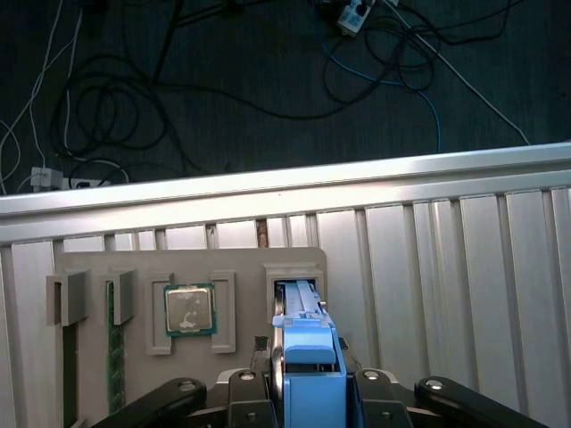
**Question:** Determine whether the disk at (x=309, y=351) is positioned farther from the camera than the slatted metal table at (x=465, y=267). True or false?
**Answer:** False

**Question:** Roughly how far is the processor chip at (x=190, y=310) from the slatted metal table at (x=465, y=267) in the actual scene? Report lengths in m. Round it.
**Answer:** About 0.22 metres

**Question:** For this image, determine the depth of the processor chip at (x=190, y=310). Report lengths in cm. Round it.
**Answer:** About 26 centimetres

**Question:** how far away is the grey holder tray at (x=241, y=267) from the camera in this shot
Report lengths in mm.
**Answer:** About 270 millimetres

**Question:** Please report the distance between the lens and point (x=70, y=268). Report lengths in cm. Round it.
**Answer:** About 26 centimetres

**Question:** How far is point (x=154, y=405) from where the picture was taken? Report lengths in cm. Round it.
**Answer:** About 10 centimetres

